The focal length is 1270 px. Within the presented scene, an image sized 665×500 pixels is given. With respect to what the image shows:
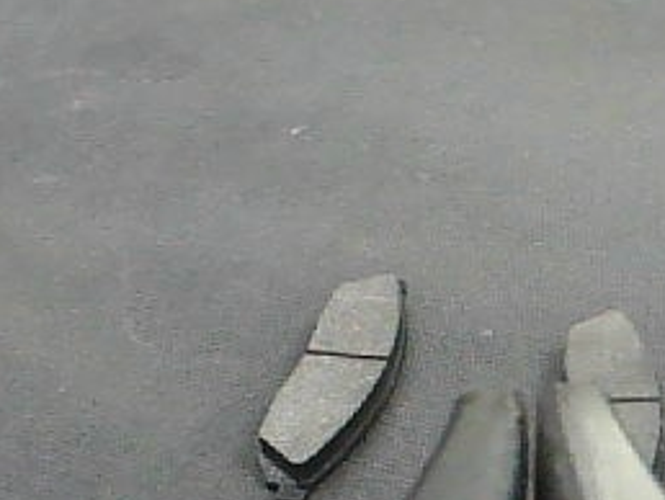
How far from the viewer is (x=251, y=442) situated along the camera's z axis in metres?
0.47

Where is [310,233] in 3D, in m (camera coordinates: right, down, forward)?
(-0.009, -0.007, 0.566)

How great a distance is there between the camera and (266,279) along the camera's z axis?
54.4cm

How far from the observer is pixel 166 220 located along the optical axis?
0.59m

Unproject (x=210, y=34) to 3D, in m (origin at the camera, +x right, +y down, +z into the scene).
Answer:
(-0.068, -0.121, 0.724)

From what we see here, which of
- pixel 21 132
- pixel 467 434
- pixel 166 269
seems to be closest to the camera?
pixel 467 434

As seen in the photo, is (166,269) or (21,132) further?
(21,132)

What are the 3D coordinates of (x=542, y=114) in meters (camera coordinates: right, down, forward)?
(0.103, -0.067, 0.622)

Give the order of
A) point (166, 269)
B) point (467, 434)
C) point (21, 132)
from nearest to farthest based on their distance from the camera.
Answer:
point (467, 434)
point (166, 269)
point (21, 132)

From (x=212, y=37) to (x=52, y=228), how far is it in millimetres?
178

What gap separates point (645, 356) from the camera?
1.507ft

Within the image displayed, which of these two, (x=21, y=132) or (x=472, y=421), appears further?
(x=21, y=132)

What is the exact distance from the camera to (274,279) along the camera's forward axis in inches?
21.38

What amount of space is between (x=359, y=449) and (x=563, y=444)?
0.36 meters

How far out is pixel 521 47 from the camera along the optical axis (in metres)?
0.68

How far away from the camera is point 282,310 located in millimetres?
528

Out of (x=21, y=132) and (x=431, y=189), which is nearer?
(x=431, y=189)

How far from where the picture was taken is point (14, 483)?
0.47 metres

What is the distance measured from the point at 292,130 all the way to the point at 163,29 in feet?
0.46

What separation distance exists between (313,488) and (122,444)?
0.07m

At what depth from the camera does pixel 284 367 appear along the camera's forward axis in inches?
19.70

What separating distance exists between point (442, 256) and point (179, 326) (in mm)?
110
